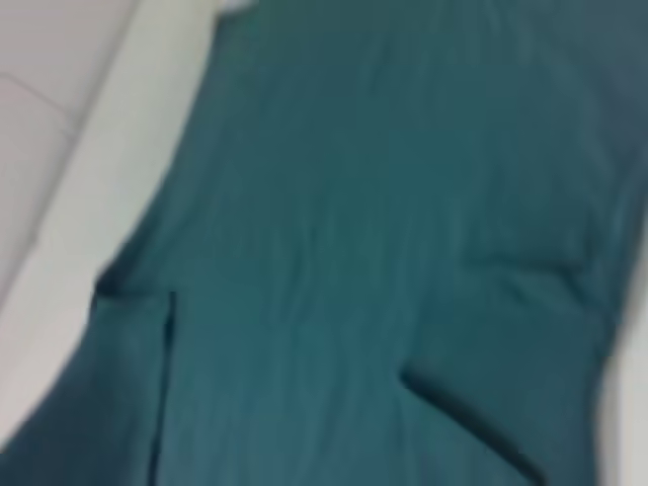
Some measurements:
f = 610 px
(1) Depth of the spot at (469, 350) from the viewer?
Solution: 338 mm
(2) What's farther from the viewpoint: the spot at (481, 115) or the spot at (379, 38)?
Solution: The spot at (379, 38)
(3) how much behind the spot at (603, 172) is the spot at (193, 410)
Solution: 146 mm
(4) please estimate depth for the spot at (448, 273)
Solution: 374 mm
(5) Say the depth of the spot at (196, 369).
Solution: 503 mm
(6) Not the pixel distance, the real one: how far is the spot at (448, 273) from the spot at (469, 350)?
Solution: 55 mm
